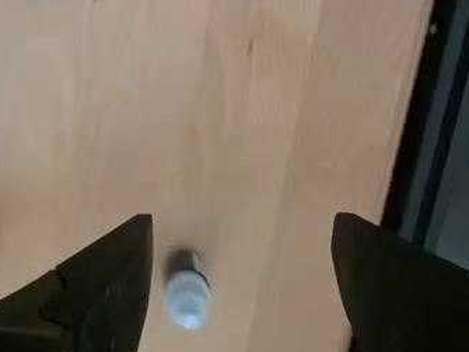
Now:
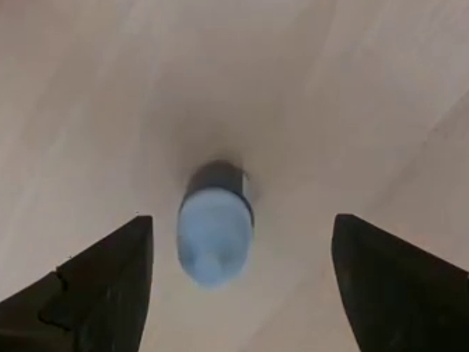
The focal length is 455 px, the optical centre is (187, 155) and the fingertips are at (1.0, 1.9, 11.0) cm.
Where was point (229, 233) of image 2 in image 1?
[195, 297]
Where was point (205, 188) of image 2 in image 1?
[173, 273]
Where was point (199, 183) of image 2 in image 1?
[171, 270]
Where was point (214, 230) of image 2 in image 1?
[187, 297]
